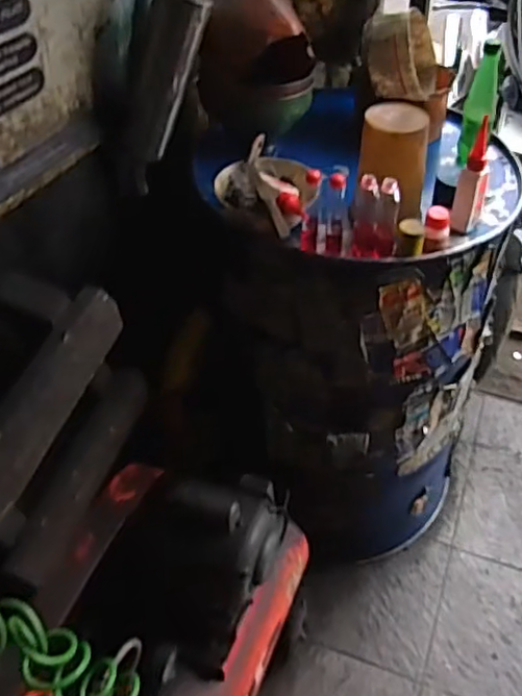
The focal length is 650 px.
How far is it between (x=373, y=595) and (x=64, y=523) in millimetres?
747

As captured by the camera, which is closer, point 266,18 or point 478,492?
point 266,18

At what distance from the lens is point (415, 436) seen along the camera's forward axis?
1.216 meters

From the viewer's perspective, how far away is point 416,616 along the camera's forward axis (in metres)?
1.402

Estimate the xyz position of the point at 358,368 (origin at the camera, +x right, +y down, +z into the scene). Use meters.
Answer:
(0.161, 0.027, 1.047)

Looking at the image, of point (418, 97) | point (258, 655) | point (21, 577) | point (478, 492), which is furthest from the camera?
point (478, 492)

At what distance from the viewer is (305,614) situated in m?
1.383

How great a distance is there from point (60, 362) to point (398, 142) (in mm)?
507

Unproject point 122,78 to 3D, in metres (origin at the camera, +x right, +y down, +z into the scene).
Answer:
(-0.200, -0.400, 0.951)

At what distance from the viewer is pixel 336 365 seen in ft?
3.439

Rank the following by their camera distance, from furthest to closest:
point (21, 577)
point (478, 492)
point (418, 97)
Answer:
point (478, 492)
point (418, 97)
point (21, 577)

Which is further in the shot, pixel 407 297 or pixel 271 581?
pixel 271 581

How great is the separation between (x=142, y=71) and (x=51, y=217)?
241mm

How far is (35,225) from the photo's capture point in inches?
35.53

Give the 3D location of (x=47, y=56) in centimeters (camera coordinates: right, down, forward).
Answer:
(-26.2, -36.7, 81.6)

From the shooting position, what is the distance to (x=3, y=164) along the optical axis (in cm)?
83.0

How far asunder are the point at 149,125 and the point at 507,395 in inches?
51.92

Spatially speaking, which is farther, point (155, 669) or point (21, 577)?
point (155, 669)

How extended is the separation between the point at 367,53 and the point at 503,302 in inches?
26.75

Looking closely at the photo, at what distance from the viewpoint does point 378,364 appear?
3.427 feet

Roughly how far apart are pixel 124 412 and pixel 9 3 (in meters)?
0.560

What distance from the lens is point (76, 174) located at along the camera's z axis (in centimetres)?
94.1

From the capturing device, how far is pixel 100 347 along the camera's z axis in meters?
0.852
